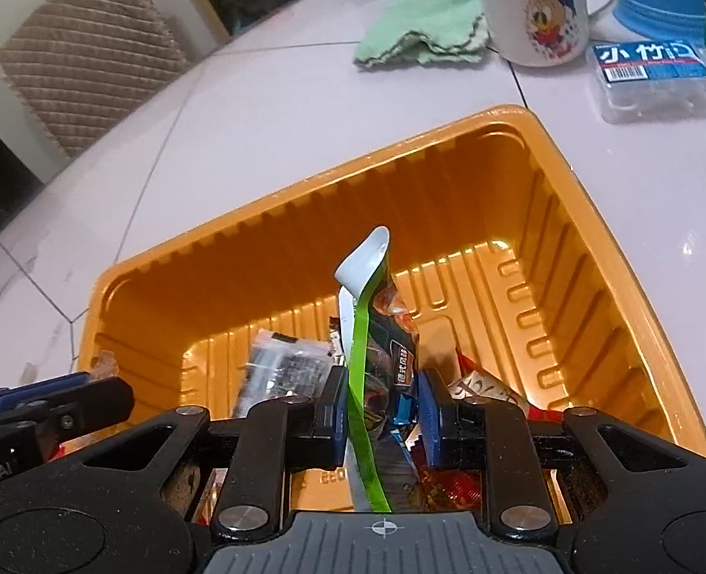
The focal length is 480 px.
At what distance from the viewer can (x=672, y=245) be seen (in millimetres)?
217

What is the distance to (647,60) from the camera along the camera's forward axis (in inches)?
9.80

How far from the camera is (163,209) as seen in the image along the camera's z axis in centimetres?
41.8

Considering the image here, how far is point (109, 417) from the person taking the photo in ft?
0.550

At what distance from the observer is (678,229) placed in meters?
0.220

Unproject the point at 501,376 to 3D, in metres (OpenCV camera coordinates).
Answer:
(0.070, 0.043, 0.218)

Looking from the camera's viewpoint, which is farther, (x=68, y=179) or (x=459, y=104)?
(x=68, y=179)

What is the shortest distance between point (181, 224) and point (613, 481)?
1.277 ft

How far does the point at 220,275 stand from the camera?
0.891 feet

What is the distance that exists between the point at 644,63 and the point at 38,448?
0.375 m

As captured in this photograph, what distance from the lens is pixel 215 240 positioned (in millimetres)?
257

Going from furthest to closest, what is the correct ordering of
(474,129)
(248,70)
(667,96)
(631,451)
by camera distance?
(248,70)
(667,96)
(474,129)
(631,451)

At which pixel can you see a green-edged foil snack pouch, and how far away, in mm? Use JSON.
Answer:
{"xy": [363, 345], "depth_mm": 127}

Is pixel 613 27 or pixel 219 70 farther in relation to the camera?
pixel 219 70

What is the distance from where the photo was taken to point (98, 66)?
39.58 inches

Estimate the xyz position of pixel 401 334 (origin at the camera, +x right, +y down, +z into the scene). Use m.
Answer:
(0.015, 0.014, 0.144)

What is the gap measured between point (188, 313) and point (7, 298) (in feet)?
1.209

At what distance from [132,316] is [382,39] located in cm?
31.7
